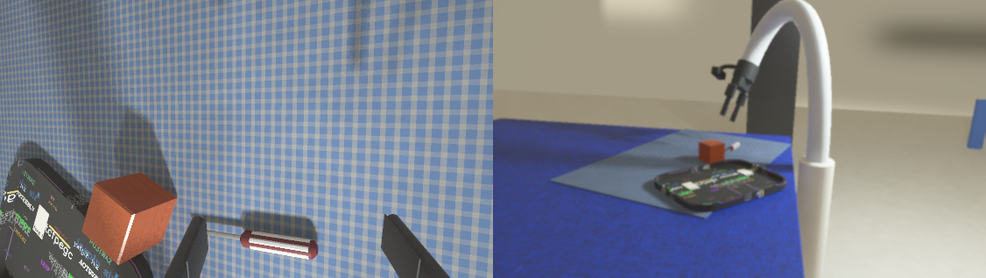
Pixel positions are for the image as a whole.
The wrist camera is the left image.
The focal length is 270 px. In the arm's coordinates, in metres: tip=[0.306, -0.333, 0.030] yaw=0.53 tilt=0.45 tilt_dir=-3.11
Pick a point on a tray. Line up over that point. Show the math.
Tray: at (54, 240)
Going straight down, the gripper lands at: (327, 190)
Error right in the picture ~ -0.332 m
Error up in the picture ~ -0.090 m
Picture right, in the arm's axes = (cos(yaw), sin(yaw)) = (cos(0.53), sin(0.53)) = (0.863, 0.506)
Picture up, in the arm's axes = (-sin(yaw), cos(yaw)) = (-0.506, 0.863)
Move = error right * picture right + error up * picture up = -0.332 * (0.863, 0.506) + (-0.090) * (-0.506, 0.863) = (-0.241, -0.246) m
New position = tip + move = (0.306, -0.333) + (-0.241, -0.246) = (0.065, -0.579) m
Length of the move = sqrt((-0.241)**2 + (-0.246)**2) = 0.344 m
Already lined up (within 0.02 m)? 0.344 >= 0.02, so no
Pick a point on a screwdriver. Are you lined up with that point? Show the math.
Screwdriver: at (273, 243)
Going straight down, the gripper lands at: (327, 190)
Error right in the picture ~ -0.037 m
Error up in the picture ~ -0.040 m
Picture right, in the arm's axes = (cos(yaw), sin(yaw)) = (cos(0.53), sin(0.53)) = (0.863, 0.506)
Picture up, in the arm's axes = (-sin(yaw), cos(yaw)) = (-0.506, 0.863)
Move = error right * picture right + error up * picture up = -0.037 * (0.863, 0.506) + (-0.040) * (-0.506, 0.863) = (-0.012, -0.053) m
New position = tip + move = (0.306, -0.333) + (-0.012, -0.053) = (0.294, -0.386) m
Length of the move = sqrt((-0.012)**2 + (-0.053)**2) = 0.054 m
Lined up (within 0.02 m)? 0.054 >= 0.02, so no
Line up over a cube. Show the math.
Cube: at (128, 216)
Going straight down, the gripper lands at: (327, 190)
Error right in the picture ~ -0.144 m
Error up in the picture ~ -0.020 m
Picture right, in the arm's axes = (cos(yaw), sin(yaw)) = (cos(0.53), sin(0.53)) = (0.863, 0.506)
Picture up, in the arm's axes = (-sin(yaw), cos(yaw)) = (-0.506, 0.863)
Move = error right * picture right + error up * picture up = -0.144 * (0.863, 0.506) + (-0.020) * (-0.506, 0.863) = (-0.114, -0.090) m
New position = tip + move = (0.306, -0.333) + (-0.114, -0.090) = (0.192, -0.423) m
Length of the move = sqrt((-0.114)**2 + (-0.090)**2) = 0.145 m
Already lined up (within 0.02 m)? 0.145 >= 0.02, so no
